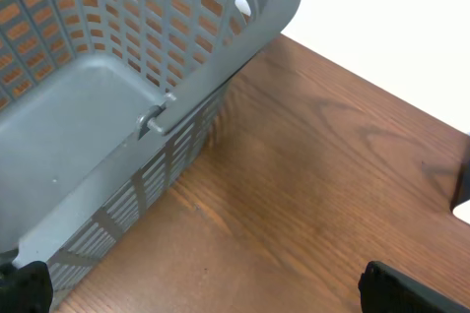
(1) Which way is the grey basket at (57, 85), left or right of the gripper jaws?
Solution: left
(2) fingertips to the grey basket, forward component along the gripper's pointing direction only? In centimetres, please. Leave out the unit.
Solution: 38.6
